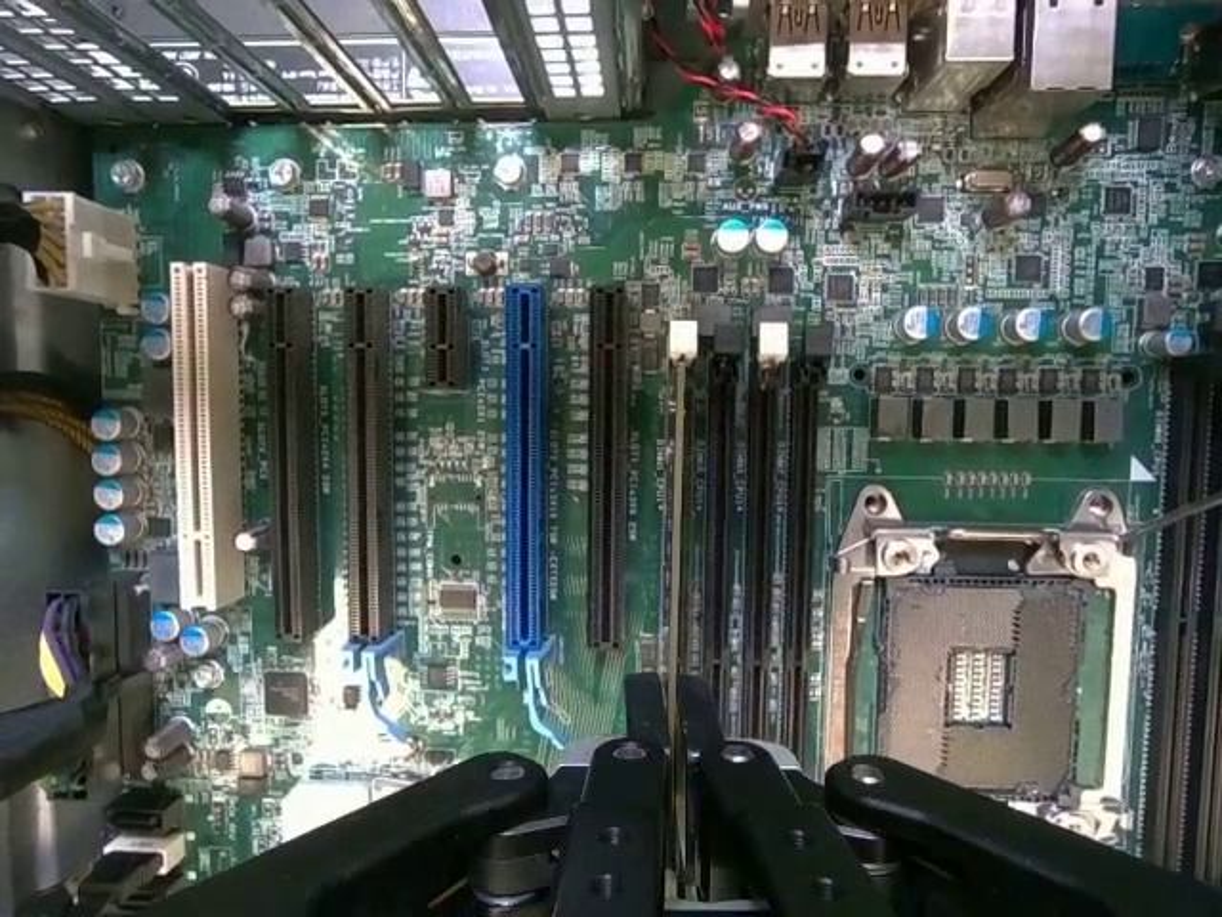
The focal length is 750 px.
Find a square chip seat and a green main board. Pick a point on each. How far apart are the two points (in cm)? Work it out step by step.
Square chip seat: pixel (978, 669), depth ≈ 19.1 cm
Green main board: pixel (457, 449), depth ≈ 19.6 cm
Difference in the image plane ≈ 14.5 cm
Depth difference = 19.6 - 19.1 = 0.5 cm
Straight-line distance = √(difference in the image plane² + depth difference²) = √(14.5² + 0.5²) = 14.5 cm
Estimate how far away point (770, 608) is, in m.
0.193
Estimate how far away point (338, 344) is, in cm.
19.5
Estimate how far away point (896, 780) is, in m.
0.099
